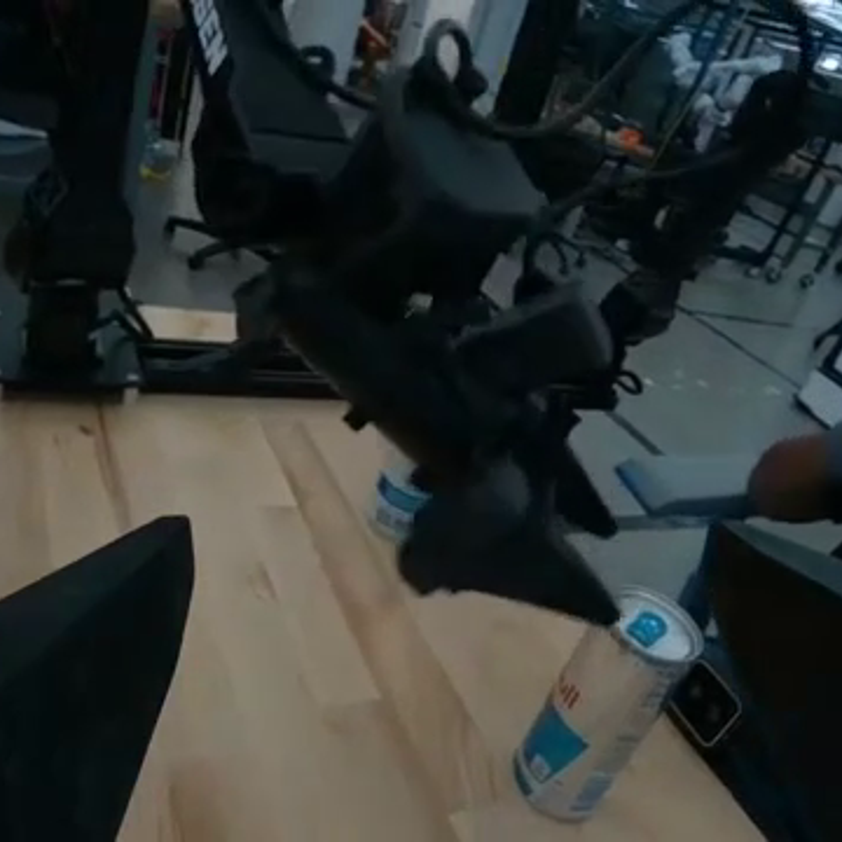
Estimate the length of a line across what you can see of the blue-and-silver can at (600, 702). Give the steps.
Actual size ≈ 5.3 cm
Edge pixels: (559, 675), (647, 733)
Size in the image = sqrt((647 - 559)^2 + (733 - 675)^2) = 105 px
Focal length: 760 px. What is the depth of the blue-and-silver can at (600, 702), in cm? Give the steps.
Depth = focal length * actual size / size in the image = 760 * 5.3 / 105 = 38.4 cm
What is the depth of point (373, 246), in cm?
29.8
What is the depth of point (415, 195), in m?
0.276
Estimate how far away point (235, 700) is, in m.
0.435
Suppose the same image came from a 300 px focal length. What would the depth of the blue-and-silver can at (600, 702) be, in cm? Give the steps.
Depth = focal length * actual size / size in the image = 300 * 5.3 / 105 = 15.1 cm
